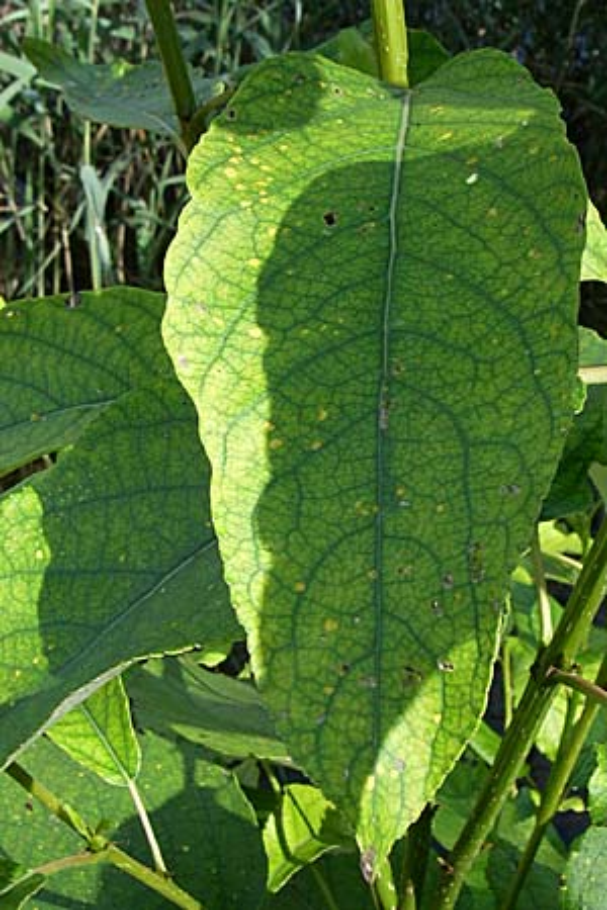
Input: Estimate the distance from the camera to the smaller leaf at (116, 87). Answer in cm.
Output: 67.4
